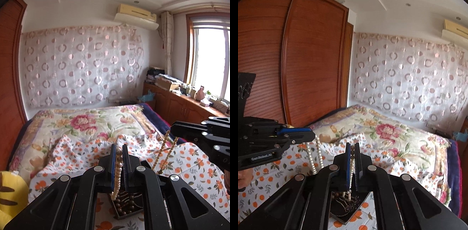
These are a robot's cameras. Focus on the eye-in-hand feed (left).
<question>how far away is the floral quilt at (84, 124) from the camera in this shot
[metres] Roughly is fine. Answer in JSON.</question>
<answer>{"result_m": 1.03}</answer>
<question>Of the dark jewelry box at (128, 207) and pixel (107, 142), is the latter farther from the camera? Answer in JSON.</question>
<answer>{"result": true}</answer>
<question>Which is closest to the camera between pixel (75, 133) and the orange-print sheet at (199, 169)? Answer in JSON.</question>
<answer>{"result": "orange-print sheet at (199, 169)"}</answer>
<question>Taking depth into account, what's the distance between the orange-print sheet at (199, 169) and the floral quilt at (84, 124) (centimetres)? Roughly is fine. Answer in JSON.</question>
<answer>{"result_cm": 98}</answer>
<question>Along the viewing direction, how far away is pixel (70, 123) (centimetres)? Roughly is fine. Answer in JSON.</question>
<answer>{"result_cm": 102}</answer>
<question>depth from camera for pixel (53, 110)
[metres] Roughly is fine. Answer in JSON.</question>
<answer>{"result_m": 1.18}</answer>
